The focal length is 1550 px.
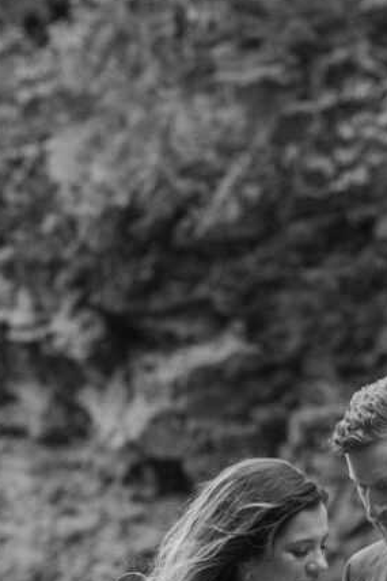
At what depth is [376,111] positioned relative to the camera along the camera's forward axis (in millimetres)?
13748

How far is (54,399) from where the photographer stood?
15.3 m

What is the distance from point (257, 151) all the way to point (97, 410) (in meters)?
2.95

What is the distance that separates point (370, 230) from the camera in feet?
46.4

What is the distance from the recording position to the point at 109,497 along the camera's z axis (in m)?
14.6

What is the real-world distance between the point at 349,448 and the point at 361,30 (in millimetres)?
10711

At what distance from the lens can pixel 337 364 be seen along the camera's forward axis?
45.4 feet

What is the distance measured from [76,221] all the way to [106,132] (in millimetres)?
1049

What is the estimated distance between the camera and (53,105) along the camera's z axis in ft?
50.7

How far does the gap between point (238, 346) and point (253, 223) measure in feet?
3.94

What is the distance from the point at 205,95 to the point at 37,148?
1.93 meters

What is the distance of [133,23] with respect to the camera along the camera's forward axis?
1522cm

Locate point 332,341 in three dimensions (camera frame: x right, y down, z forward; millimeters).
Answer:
(1249, 459, 13901)

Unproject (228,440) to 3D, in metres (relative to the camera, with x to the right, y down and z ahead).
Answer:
(0.32, 1.37, 14.06)

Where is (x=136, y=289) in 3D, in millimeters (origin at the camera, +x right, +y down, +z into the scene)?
(-544, -5, 14861)

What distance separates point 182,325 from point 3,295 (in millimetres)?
2084

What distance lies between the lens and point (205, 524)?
144 inches

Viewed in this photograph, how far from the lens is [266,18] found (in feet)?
48.7
